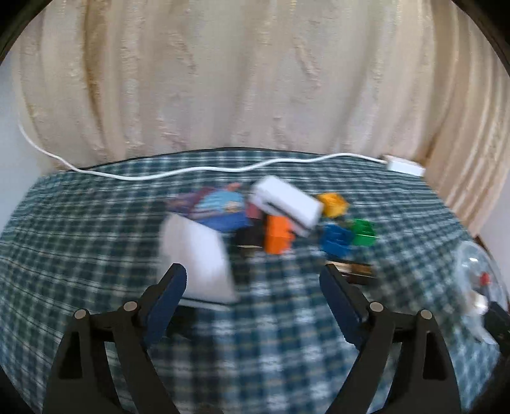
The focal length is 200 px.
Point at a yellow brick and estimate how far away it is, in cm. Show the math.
Location: (333, 203)
Opposite edges: (329, 192), (338, 217)
Span in the image = √((338 − 329)² + (217 − 192)²) = 27 px
Actual span ≈ 3.9 cm
Distance = focal length × actual span ÷ span in the image = 200 × 3.9 ÷ 27 = 28.9 cm
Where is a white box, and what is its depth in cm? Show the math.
Location: (287, 202)
Opposite edges: (255, 183), (317, 223)
Span in the image = √((317 − 255)² + (223 − 183)²) = 74 px
Actual span ≈ 9.1 cm
Distance = focal length × actual span ÷ span in the image = 200 × 9.1 ÷ 74 = 24.6 cm
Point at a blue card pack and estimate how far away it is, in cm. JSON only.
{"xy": [220, 208], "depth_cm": 21.2}
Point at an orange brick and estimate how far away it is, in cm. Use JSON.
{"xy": [279, 234], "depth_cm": 20.3}
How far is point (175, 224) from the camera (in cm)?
16.9
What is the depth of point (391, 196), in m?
0.330
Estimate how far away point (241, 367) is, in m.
0.124
